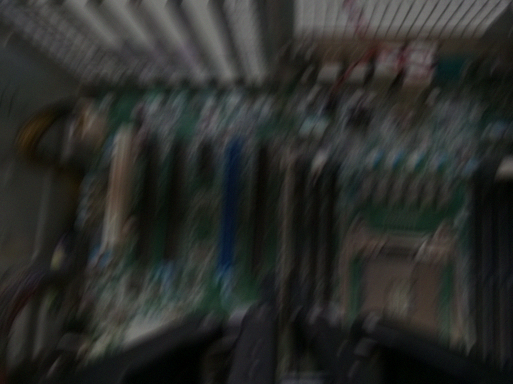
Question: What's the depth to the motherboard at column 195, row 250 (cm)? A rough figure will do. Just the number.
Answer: 23

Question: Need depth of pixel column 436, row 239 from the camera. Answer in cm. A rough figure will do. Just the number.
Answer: 21

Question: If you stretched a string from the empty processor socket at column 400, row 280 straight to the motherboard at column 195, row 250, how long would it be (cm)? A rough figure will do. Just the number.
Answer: 14

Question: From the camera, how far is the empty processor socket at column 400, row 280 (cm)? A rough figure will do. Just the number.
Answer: 21

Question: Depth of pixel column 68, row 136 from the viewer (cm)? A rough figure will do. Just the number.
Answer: 24

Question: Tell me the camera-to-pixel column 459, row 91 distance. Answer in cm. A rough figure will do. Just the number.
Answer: 23

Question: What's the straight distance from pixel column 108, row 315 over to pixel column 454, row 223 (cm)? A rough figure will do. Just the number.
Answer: 25

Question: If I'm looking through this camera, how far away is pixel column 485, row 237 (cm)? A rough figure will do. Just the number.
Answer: 21

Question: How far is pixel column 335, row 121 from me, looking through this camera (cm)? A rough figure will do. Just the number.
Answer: 23

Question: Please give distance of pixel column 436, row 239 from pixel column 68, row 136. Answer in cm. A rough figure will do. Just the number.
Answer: 27

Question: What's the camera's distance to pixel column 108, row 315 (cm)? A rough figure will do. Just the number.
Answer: 23

